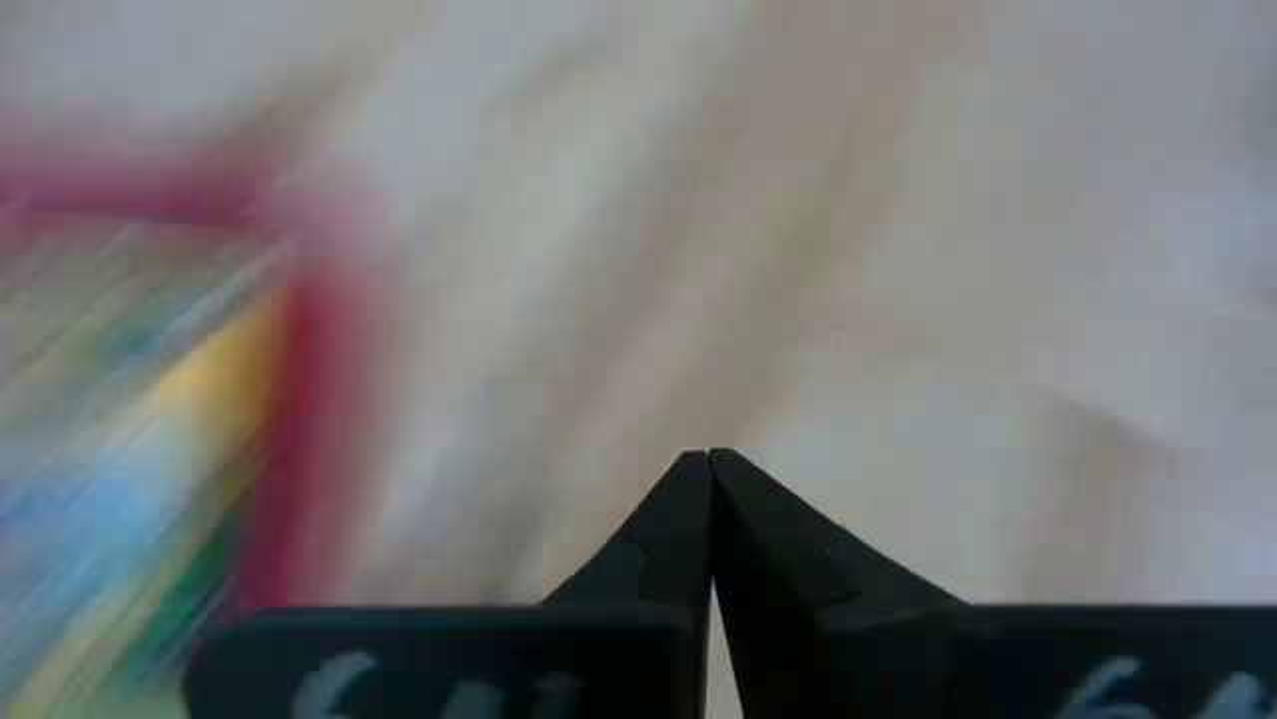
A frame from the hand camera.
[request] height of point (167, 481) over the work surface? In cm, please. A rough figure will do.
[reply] 4 cm
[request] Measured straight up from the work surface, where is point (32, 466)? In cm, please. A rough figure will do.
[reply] 4 cm
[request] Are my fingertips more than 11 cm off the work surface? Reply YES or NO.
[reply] NO
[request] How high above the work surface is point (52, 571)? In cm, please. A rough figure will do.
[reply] 4 cm
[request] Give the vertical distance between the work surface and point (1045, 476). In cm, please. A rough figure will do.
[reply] 0 cm
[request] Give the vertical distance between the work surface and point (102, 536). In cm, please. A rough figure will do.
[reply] 4 cm
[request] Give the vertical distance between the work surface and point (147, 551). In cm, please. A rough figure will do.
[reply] 4 cm
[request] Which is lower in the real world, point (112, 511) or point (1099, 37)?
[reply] Point (1099, 37)
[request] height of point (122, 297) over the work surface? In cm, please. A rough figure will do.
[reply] 4 cm
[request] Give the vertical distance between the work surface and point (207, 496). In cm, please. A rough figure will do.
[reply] 3 cm
